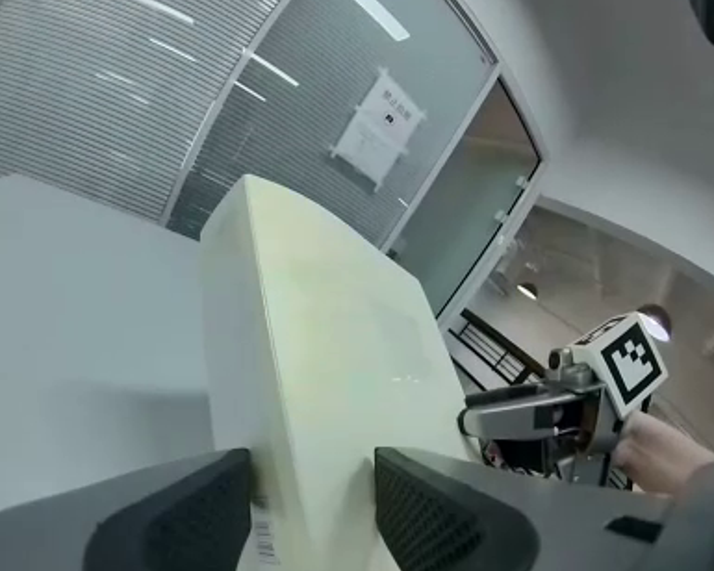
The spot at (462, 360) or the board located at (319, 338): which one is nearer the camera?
The board located at (319, 338).
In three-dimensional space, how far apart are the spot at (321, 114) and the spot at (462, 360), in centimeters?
Around 213.7 cm.
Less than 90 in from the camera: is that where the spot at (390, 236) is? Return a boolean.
True
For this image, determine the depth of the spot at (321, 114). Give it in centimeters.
Around 115.1 cm.
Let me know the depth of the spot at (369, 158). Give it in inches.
Around 53.1 in.
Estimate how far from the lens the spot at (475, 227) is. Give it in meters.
Around 2.099 m.
